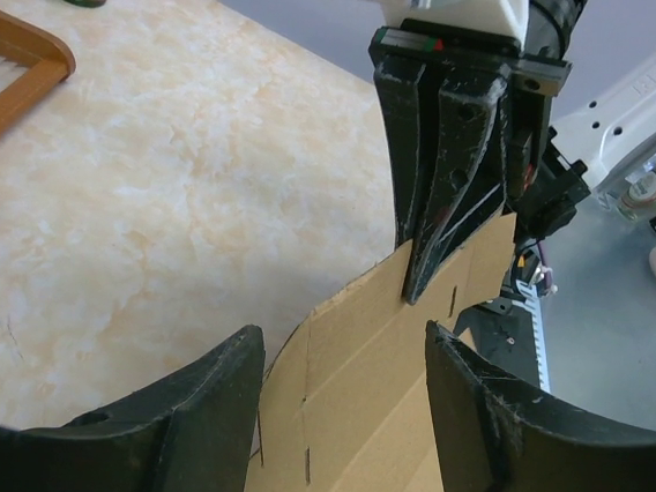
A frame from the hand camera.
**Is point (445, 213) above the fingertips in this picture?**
yes

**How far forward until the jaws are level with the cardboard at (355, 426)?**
~2.4 cm

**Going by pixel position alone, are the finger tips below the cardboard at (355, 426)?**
no

